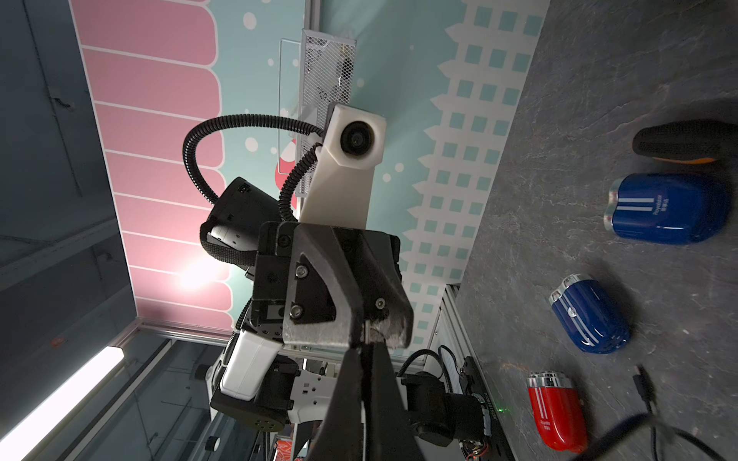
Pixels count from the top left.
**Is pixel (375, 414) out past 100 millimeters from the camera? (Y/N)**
N.

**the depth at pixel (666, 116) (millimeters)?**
239 millimeters.

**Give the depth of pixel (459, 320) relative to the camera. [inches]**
24.4 inches.

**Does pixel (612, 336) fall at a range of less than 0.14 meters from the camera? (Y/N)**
N.

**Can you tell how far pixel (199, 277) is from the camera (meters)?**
0.777 meters.

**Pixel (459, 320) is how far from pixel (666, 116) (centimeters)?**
49.3 centimeters.

